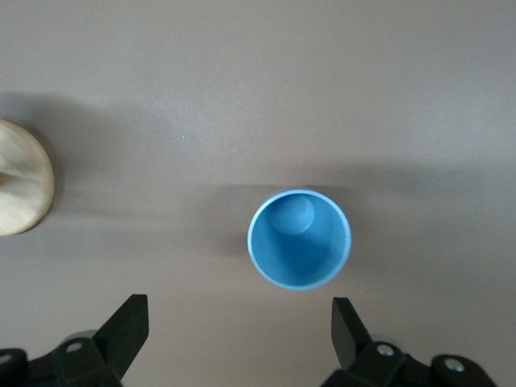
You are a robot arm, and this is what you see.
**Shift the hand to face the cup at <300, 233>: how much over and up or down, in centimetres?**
5.3 cm right, 0.7 cm up

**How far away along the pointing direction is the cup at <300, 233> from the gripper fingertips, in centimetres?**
17.9 cm

